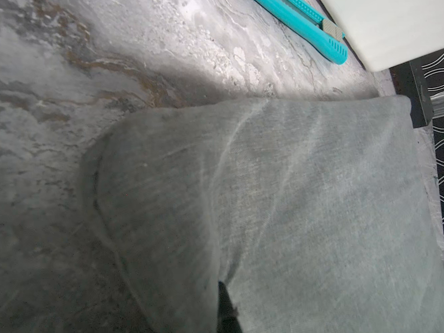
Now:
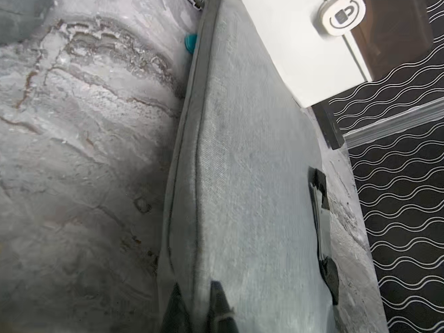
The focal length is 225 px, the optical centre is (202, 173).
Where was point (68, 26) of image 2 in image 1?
out of view
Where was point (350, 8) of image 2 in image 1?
out of view
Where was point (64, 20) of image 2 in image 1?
out of view
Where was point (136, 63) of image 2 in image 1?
out of view
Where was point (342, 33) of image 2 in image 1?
out of view
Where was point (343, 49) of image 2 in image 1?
out of view
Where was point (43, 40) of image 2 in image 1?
out of view
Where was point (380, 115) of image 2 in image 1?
out of view
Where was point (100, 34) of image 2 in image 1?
out of view
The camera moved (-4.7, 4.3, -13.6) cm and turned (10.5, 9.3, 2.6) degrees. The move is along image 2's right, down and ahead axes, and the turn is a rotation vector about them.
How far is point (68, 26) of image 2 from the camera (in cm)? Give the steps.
Same point in image 1: out of view, so can't triangulate
Depth ≈ 17.1 cm
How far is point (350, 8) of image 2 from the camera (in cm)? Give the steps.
Same point in image 1: out of view, so can't triangulate
Depth ≈ 30.5 cm
